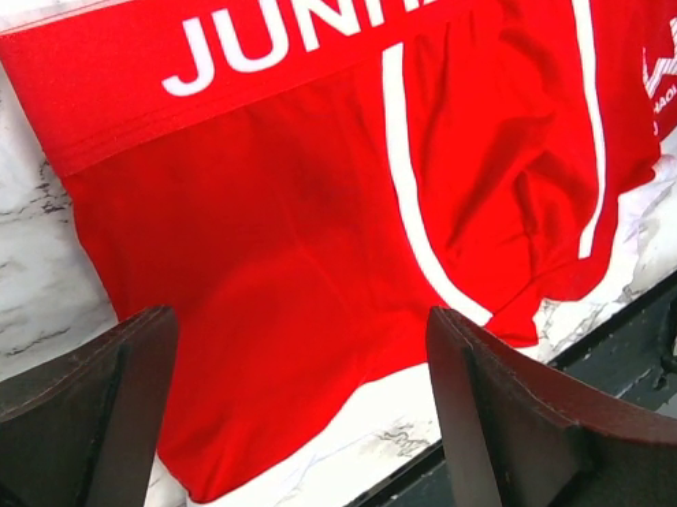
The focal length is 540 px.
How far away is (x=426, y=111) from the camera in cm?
19.8

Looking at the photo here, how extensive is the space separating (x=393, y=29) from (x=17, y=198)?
0.407 ft

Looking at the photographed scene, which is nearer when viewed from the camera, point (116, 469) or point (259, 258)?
point (116, 469)

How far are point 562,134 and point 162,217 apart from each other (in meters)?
0.177

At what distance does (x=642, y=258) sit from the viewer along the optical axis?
0.349 metres

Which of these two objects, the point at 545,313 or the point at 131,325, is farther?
the point at 545,313

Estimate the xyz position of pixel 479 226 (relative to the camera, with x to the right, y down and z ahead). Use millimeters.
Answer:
(61, -12, 235)

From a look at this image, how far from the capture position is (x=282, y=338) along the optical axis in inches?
7.69

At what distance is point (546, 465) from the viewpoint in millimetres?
72

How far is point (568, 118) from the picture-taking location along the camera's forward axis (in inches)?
9.36

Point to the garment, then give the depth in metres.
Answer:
[334, 192], 0.188 metres

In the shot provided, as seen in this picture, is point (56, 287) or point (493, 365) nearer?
point (493, 365)

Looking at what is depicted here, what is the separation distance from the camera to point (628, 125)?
26.5 centimetres

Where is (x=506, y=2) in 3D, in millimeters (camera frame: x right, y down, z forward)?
(62, -92, 197)

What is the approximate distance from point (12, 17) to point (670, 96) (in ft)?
0.994

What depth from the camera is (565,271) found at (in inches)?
11.06

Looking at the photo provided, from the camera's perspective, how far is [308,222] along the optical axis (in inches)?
7.31

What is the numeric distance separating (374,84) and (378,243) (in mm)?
60
